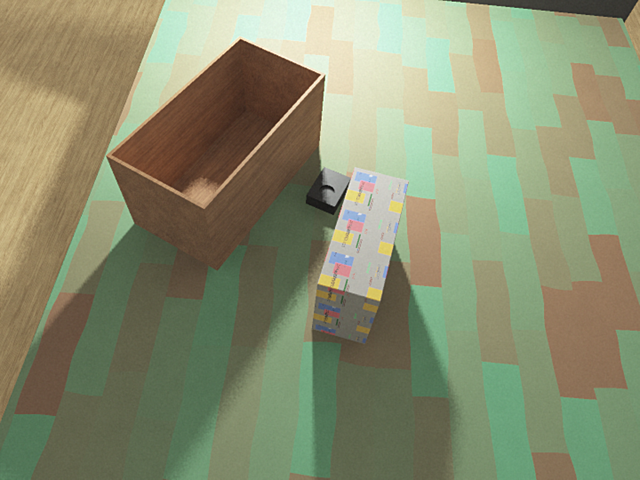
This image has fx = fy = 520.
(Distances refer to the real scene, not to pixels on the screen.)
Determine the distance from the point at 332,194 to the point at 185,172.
around 27 cm
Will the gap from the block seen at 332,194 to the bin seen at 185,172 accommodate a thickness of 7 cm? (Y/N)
N
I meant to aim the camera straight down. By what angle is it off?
around 33 degrees
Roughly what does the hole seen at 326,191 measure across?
around 3 cm
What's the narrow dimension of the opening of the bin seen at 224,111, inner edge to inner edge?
around 17 cm
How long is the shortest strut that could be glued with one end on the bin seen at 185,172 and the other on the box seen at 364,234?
around 13 cm
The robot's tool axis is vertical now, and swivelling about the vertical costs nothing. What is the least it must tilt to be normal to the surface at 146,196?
around 90 degrees
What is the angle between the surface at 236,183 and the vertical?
around 0 degrees
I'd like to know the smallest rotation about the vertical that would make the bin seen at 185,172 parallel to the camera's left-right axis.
around 60 degrees
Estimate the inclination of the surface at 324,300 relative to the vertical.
around 0 degrees
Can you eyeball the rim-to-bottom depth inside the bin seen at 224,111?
around 17 cm
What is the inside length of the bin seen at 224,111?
around 33 cm
